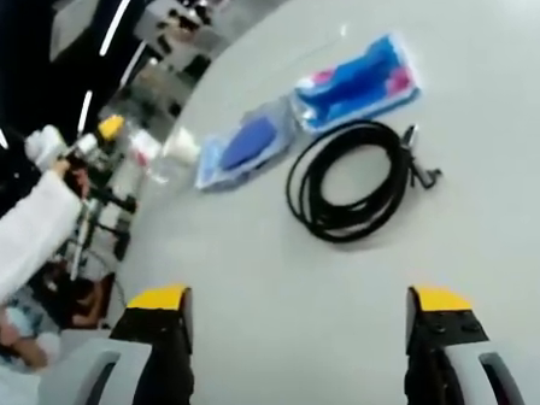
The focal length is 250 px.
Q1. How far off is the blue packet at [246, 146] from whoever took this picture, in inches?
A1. Around 13.9 inches

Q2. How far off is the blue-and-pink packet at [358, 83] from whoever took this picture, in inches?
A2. Around 9.1 inches

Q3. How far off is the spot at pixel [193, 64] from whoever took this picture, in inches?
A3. Around 114.2 inches

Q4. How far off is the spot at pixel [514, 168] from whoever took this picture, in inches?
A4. Around 4.2 inches

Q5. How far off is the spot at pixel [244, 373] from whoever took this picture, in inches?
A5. Around 7.8 inches

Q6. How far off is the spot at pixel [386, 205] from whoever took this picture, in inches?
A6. Around 6.4 inches

